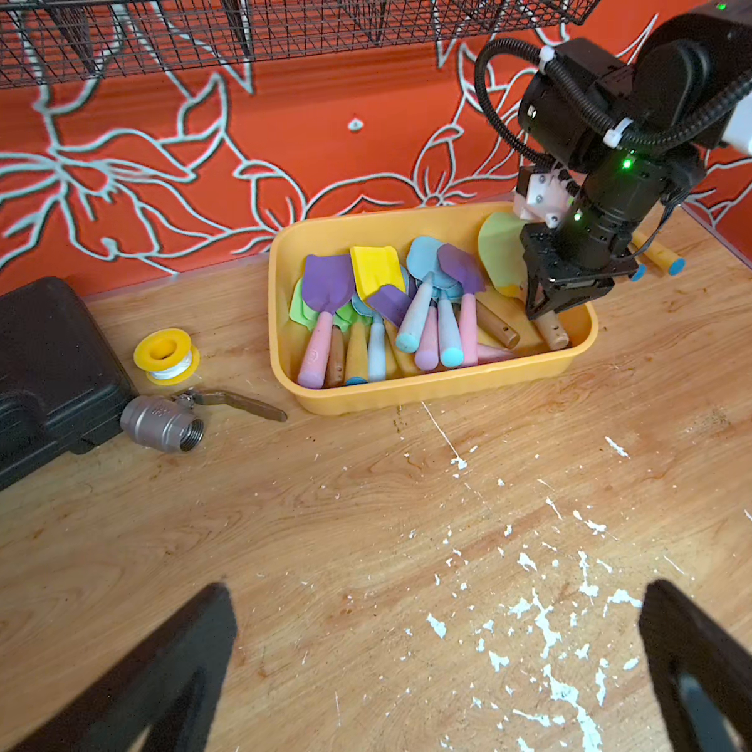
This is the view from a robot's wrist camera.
Operator: Identify whether the yellow storage box @ (411, 393) is left or right of the gripper in the image.
Robot: In this image, the yellow storage box @ (411, 393) sits on the gripper's left.
Operator: What's the distance to the yellow storage box @ (411, 393) from the camera position? Round it.
Robot: The camera sees the yellow storage box @ (411, 393) at a depth of 0.43m.
